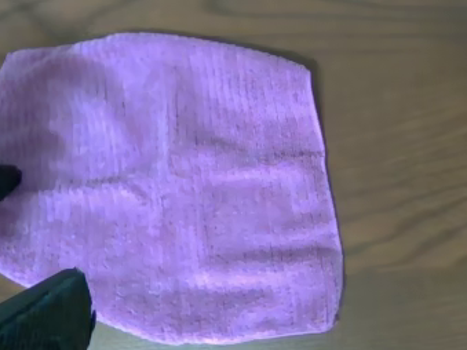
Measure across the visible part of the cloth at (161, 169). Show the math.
Actual span ≈ 27.2 cm
Endpoints: (161, 33), (161, 342)
Span in the image = 342 - 33 = 309 px
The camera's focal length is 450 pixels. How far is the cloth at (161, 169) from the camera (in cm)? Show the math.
Distance from the camera = focal length · actual span / span in the image = 450 · 27.2 / 309 = 39.6 cm
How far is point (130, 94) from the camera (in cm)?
41.1
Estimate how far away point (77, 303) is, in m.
0.091
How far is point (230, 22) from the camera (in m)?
0.426
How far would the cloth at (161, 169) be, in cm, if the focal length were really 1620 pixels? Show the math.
Distance from the camera = focal length · actual span / span in the image = 1620 · 27.2 / 309 = 142.6 cm
